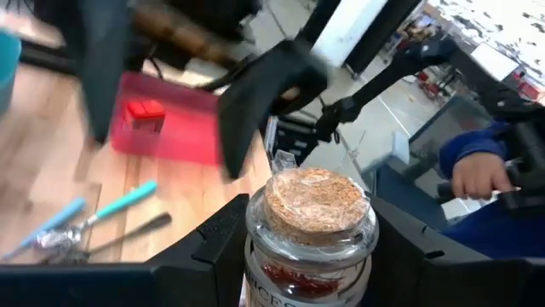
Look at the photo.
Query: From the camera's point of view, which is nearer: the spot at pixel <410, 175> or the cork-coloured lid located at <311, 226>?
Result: the cork-coloured lid located at <311, 226>
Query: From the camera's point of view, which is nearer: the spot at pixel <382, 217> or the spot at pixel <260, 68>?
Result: the spot at pixel <382, 217>
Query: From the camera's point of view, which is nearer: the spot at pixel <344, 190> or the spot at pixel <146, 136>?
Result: the spot at pixel <344, 190>
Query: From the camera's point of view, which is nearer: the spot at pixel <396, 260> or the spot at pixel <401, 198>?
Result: the spot at pixel <396, 260>
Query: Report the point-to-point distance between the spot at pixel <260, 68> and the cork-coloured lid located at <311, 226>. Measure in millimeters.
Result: Estimated: 109 millimetres.
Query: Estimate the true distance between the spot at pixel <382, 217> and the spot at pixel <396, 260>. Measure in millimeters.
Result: Close to 16 millimetres.
